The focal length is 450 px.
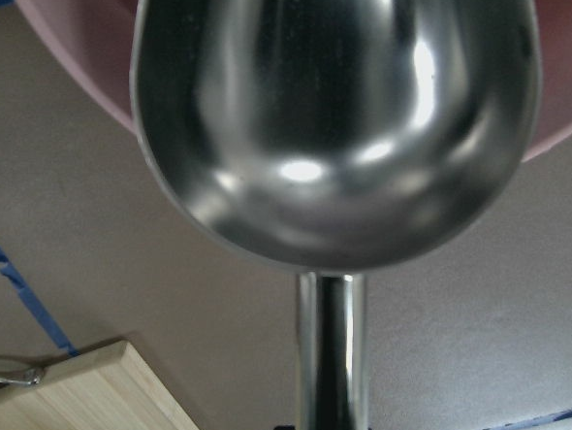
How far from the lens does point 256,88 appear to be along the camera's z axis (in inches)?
4.48

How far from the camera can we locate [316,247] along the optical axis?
0.111m

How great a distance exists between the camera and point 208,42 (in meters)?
0.114

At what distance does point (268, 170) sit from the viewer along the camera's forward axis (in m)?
0.116

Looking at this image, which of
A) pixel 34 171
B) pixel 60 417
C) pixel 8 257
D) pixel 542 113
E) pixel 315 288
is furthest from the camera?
pixel 60 417

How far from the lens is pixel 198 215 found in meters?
0.111

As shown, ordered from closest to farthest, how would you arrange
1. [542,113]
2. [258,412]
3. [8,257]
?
[542,113]
[8,257]
[258,412]

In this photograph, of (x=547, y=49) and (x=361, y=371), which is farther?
(x=547, y=49)

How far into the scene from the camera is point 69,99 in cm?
22.0

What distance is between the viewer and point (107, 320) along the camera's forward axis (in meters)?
0.291

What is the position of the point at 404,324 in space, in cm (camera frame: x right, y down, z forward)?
(8.1, 7.5, 30.6)

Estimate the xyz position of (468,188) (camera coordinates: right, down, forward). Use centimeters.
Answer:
(4.5, -0.6, 11.0)

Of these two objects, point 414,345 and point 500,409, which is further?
point 500,409

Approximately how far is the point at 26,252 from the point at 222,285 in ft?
0.381

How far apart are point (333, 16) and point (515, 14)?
0.045 meters

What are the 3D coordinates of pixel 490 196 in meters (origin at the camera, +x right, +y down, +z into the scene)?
(0.049, -0.004, 0.109)

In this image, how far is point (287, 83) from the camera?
0.113 metres

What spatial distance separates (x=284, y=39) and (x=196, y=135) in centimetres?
3.3

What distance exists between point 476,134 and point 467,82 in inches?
0.54

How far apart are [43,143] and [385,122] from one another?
190 mm

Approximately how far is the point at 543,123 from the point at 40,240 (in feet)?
0.841

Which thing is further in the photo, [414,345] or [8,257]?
[414,345]

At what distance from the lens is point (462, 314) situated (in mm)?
304
